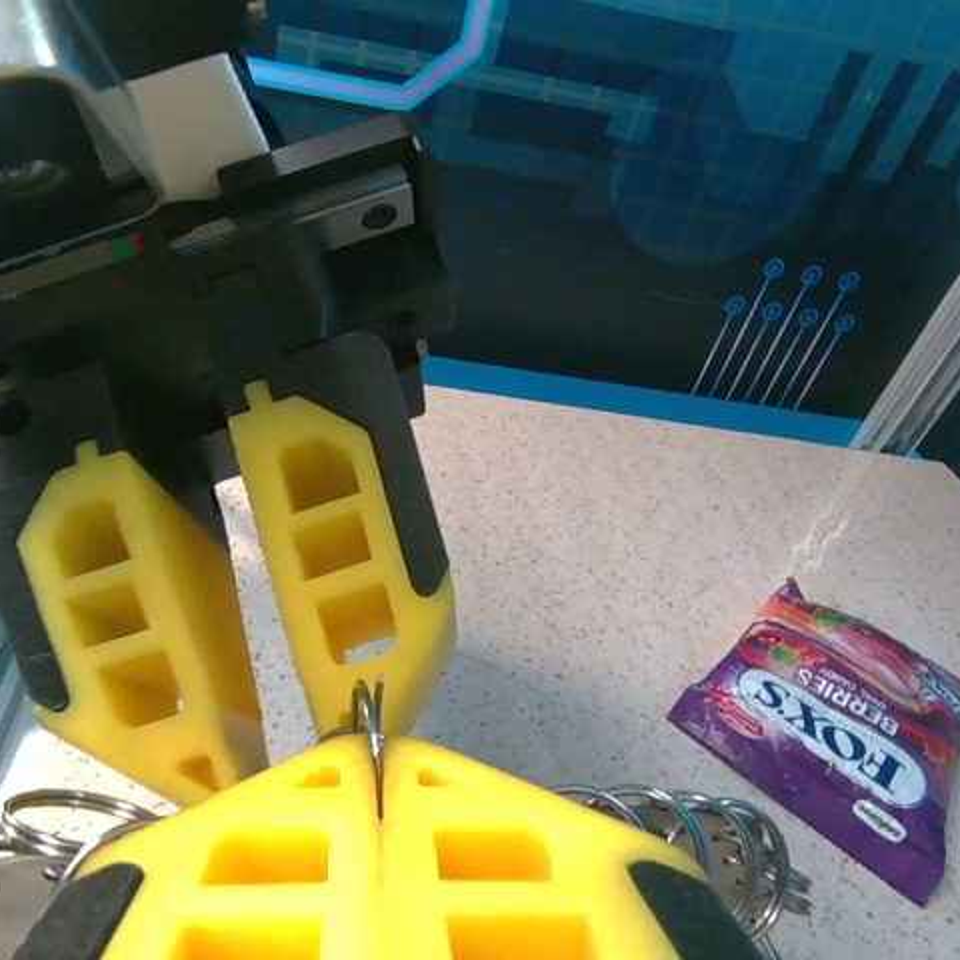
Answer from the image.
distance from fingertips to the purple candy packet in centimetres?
41.4 centimetres.
